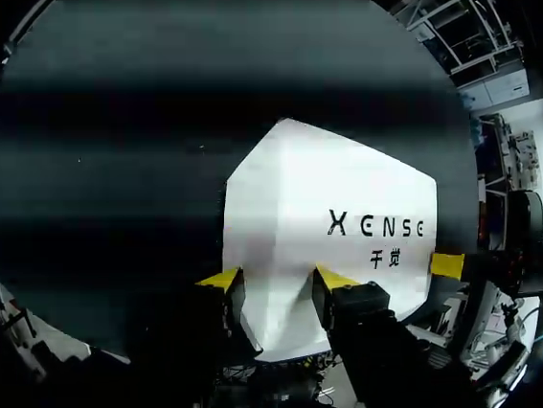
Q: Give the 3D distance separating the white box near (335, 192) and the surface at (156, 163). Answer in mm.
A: Just about 120 millimeters.
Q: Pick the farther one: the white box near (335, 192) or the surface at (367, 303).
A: My answer is the white box near (335, 192).
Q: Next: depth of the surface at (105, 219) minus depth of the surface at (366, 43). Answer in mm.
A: Something like -101 millimeters.
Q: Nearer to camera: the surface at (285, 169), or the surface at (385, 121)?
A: Pretty sure it's the surface at (285, 169).
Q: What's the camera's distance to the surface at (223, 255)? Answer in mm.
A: 112 millimeters.
